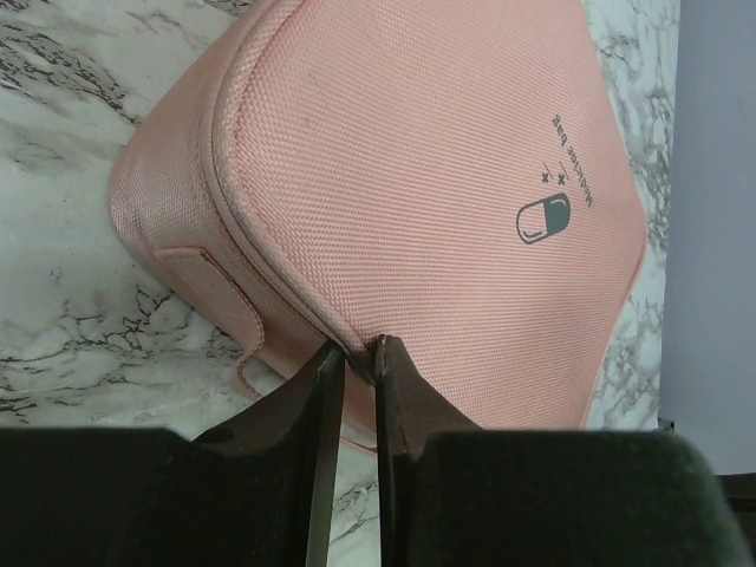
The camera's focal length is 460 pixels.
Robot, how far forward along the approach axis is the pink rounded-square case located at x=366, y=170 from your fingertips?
28 mm
